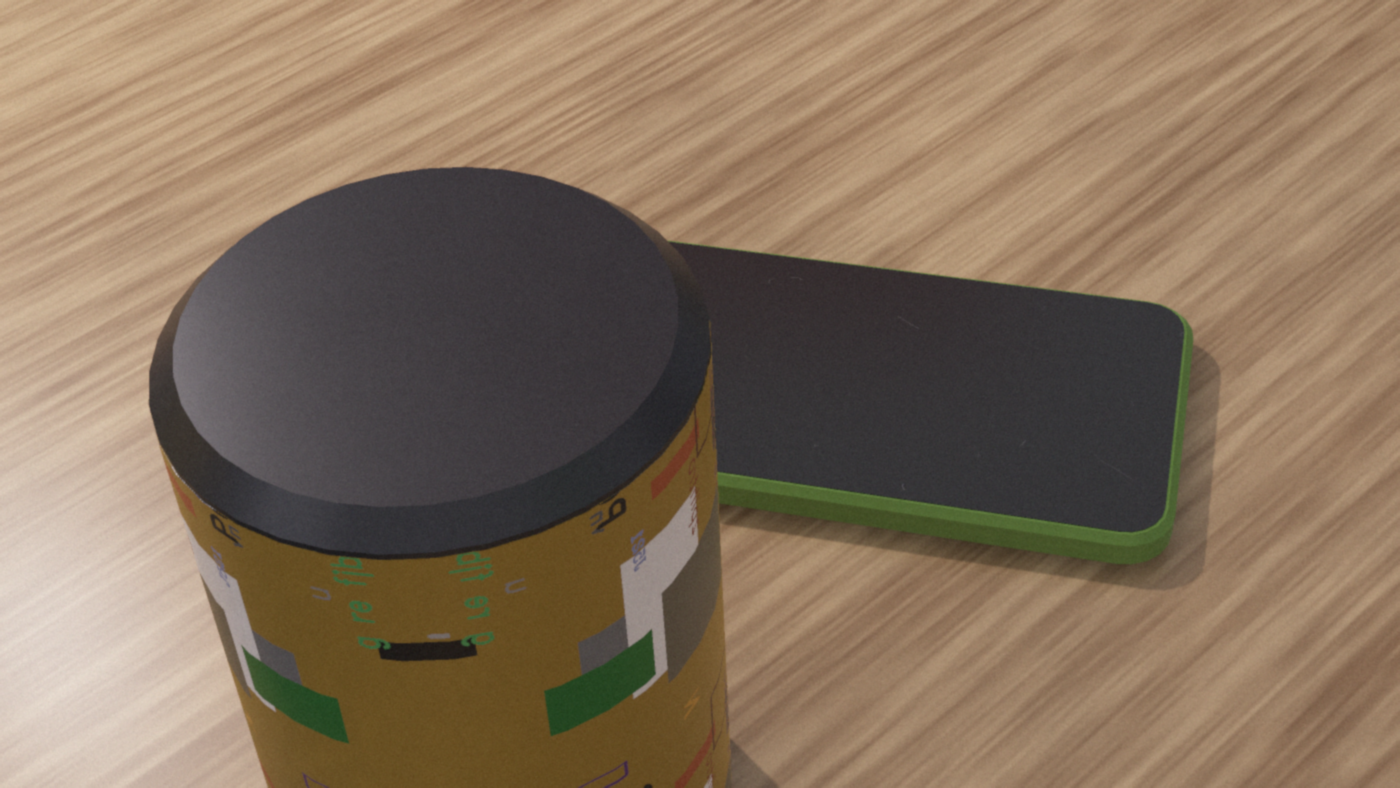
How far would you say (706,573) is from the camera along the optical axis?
0.928 ft

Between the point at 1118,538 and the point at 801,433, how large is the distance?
0.208 ft

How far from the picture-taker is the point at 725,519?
0.387m

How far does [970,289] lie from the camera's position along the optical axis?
42.0 centimetres

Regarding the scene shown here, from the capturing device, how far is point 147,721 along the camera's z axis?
35.8 cm

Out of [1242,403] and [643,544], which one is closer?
[643,544]

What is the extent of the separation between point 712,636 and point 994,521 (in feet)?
0.318

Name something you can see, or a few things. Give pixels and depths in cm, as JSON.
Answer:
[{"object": "phone", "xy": [946, 403], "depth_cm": 39.6}]

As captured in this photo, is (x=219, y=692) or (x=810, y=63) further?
(x=810, y=63)

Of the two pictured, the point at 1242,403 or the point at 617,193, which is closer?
the point at 1242,403

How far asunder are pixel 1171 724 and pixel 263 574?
0.170 metres

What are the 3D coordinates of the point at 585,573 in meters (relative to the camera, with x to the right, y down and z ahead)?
(-0.014, 0.022, 0.254)

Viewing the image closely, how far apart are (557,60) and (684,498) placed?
0.256 meters

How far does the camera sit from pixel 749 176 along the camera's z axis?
463 millimetres

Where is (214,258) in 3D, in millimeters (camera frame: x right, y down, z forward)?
(-107, -30, 449)

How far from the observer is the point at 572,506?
246 mm

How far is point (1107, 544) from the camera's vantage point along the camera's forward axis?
0.371 metres

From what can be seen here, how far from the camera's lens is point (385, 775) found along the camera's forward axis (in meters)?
0.274
